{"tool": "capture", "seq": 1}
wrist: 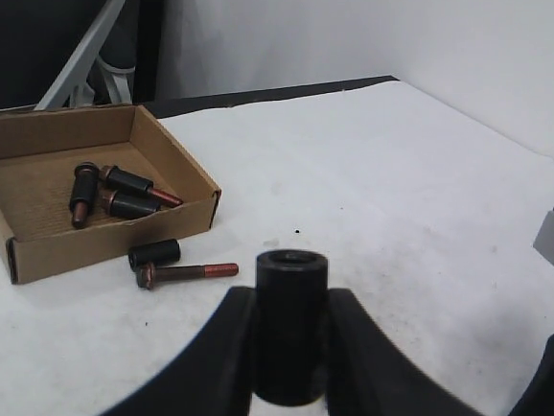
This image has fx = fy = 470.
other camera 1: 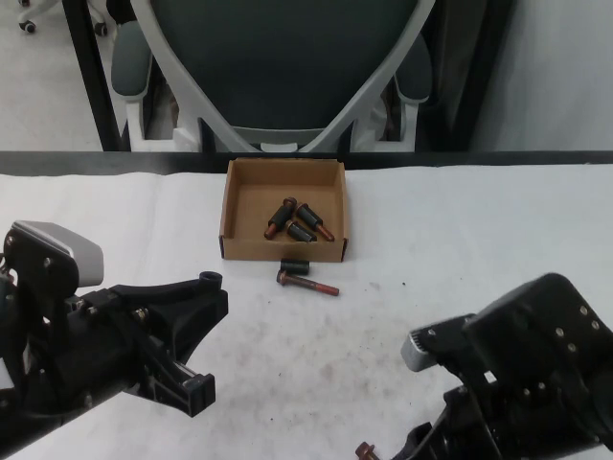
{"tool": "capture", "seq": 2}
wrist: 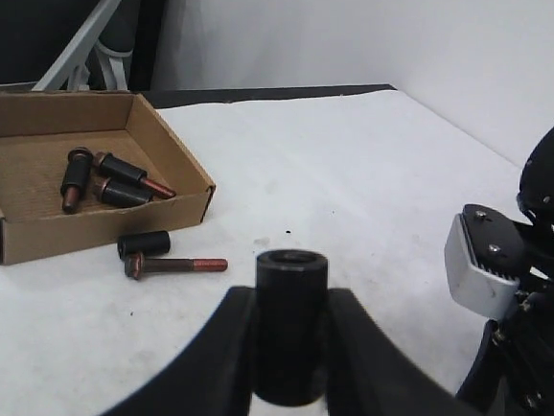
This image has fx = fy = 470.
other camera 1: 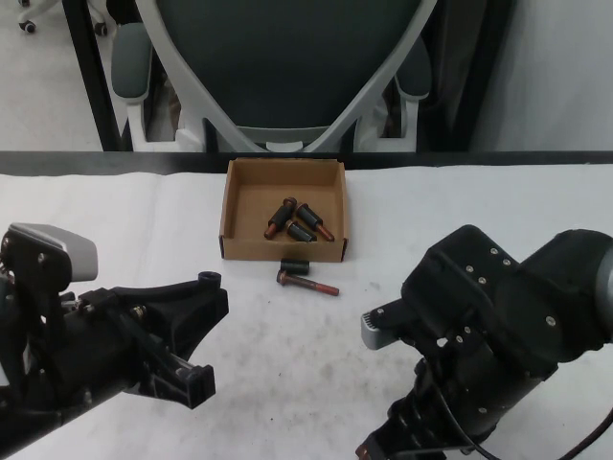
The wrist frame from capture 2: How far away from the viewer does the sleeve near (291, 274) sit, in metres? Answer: 0.106 m
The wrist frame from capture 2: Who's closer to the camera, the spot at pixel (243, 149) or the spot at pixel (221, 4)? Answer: the spot at pixel (243, 149)
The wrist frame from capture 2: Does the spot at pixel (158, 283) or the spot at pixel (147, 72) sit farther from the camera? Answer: the spot at pixel (147, 72)
